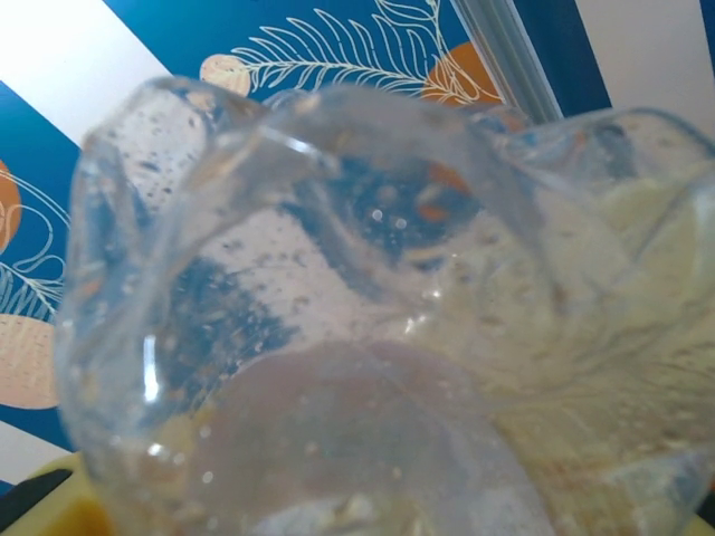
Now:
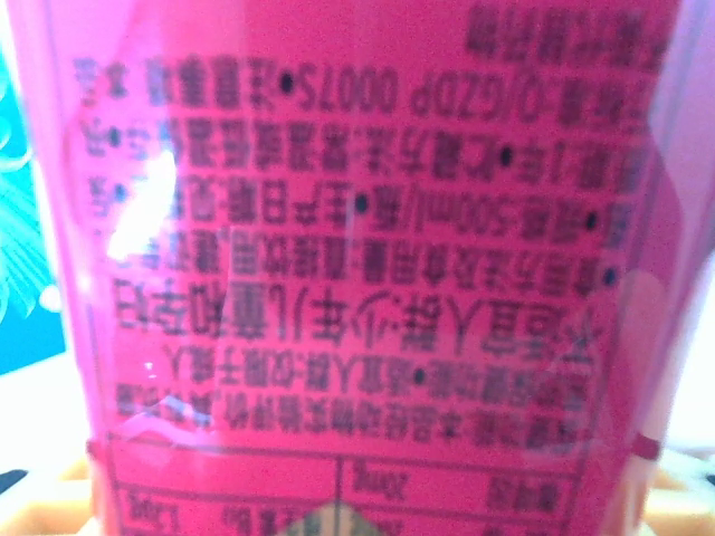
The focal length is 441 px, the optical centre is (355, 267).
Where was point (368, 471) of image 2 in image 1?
out of view
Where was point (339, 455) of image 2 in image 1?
out of view
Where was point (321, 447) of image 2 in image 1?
out of view
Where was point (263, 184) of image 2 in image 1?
out of view
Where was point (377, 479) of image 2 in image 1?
out of view
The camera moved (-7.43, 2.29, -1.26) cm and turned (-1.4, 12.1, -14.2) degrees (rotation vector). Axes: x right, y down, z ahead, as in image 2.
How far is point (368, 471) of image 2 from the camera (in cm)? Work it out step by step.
Match in image 1: out of view, so can't triangulate
Estimated depth: about 5.9 cm
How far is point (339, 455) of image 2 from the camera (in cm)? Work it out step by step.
Match in image 1: out of view, so can't triangulate
Estimated depth: about 5.9 cm
